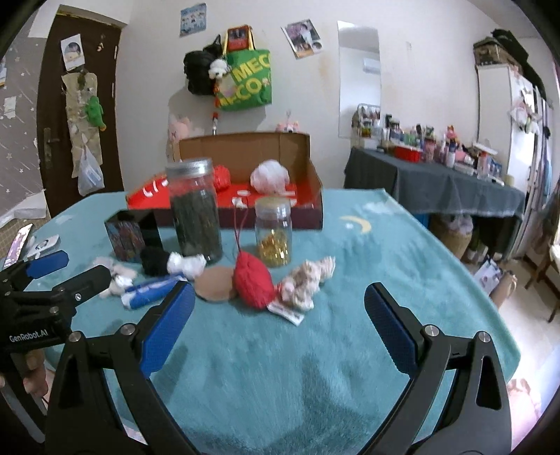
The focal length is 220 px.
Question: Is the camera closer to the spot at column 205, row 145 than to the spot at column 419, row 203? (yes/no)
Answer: yes

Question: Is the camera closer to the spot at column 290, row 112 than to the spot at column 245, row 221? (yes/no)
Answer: no

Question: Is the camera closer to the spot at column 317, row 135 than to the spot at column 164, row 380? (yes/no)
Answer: no

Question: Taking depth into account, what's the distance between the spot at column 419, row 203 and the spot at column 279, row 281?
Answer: 81.6 centimetres

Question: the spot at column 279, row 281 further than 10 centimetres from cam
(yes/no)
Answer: yes

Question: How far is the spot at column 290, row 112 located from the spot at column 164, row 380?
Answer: 142.2 centimetres

